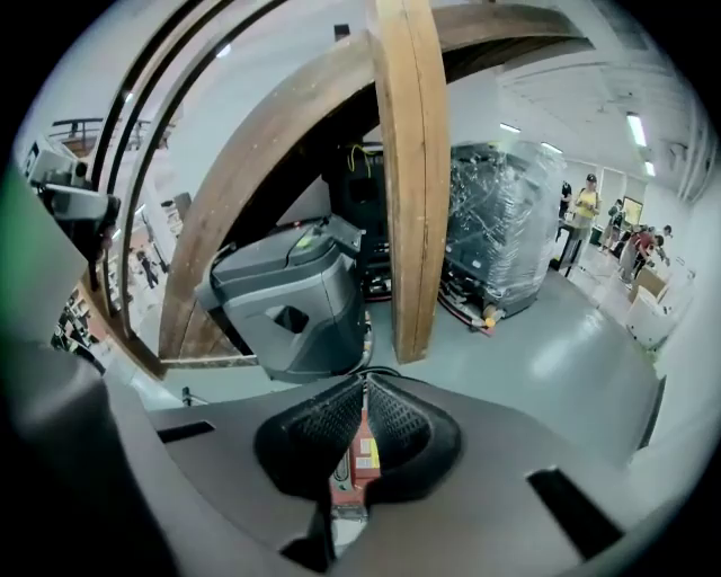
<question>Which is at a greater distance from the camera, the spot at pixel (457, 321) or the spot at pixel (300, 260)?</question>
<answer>The spot at pixel (457, 321)</answer>
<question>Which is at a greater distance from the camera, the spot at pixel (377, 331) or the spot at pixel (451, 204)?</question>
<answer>The spot at pixel (377, 331)</answer>
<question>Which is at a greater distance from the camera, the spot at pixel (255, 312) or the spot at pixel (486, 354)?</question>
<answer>The spot at pixel (486, 354)</answer>
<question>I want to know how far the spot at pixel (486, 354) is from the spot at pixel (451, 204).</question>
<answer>91.7 centimeters</answer>
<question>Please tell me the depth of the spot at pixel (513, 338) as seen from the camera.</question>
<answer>89.1 centimeters</answer>
